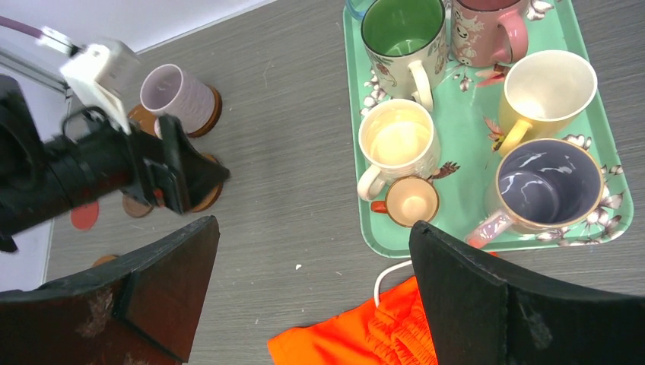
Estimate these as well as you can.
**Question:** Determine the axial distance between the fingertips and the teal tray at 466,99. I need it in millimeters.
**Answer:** 309

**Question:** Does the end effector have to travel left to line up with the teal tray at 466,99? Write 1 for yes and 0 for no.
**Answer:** 0

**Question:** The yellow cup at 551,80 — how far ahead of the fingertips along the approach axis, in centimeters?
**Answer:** 24.1

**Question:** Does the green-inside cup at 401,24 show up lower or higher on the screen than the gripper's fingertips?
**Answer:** higher

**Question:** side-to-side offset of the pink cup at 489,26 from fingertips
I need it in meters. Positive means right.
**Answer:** +0.204

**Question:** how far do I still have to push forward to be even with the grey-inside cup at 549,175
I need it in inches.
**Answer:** 6.5

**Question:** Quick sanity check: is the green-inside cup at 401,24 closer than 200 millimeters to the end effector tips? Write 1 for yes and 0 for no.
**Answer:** 0

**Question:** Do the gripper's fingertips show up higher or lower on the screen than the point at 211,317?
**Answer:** higher

